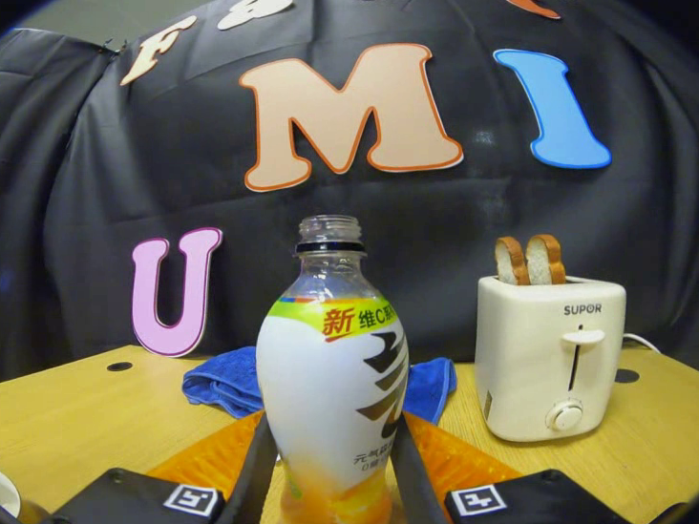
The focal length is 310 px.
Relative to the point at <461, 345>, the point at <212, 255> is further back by 10.1 centimetres.
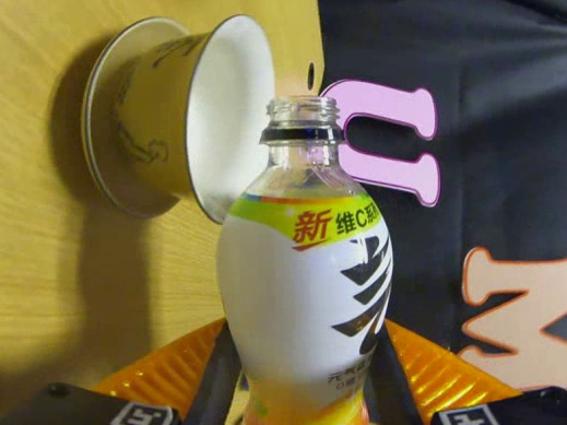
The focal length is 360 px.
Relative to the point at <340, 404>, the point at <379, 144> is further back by 59.3 centimetres.
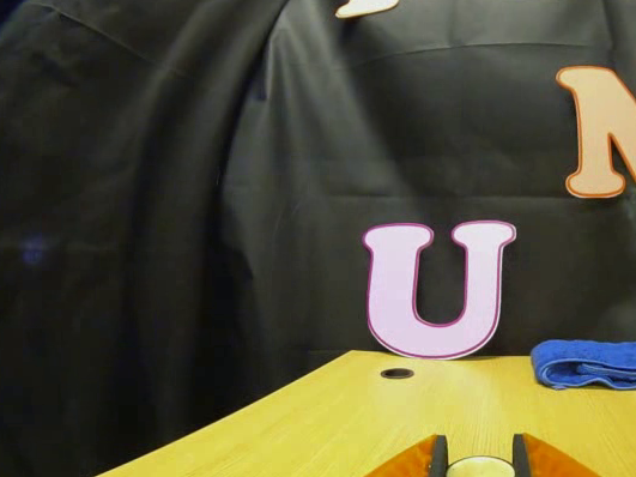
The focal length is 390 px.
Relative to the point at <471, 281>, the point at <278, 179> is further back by 17.4 centimetres.
